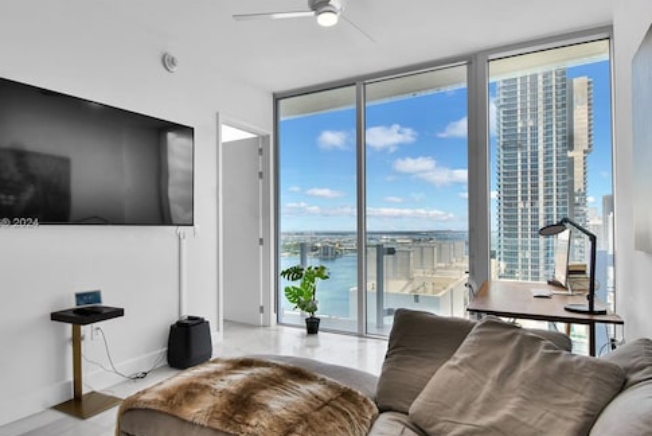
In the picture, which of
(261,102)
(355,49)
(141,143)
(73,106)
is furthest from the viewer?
(261,102)

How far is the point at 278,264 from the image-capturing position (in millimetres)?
5174

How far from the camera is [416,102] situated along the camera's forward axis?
444cm

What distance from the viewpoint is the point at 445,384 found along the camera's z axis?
1645 mm

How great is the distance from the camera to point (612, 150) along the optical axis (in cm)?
360

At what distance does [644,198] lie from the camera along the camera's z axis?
1.97 metres

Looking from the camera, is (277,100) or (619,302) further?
(277,100)

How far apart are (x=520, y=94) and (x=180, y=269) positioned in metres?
3.31

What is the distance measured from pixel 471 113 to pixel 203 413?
3.47m

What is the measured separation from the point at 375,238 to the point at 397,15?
2156mm

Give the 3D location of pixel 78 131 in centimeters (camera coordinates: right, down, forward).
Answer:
(-165, -58, 284)

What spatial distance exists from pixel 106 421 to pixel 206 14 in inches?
111

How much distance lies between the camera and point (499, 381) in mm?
1545

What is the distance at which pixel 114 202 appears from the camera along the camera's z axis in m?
3.09

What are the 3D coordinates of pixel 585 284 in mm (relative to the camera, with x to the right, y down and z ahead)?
(1662, 431, 2958)

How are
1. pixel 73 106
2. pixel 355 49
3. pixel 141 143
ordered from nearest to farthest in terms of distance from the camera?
pixel 73 106, pixel 141 143, pixel 355 49

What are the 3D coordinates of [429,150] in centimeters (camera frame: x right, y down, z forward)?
(99, -65, 436)

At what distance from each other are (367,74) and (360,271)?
2.03m

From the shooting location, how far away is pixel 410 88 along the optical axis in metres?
4.47

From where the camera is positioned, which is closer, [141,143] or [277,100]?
[141,143]

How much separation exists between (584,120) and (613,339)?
5.73 feet

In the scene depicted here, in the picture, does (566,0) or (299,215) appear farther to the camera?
(299,215)

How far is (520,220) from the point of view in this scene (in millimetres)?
3914
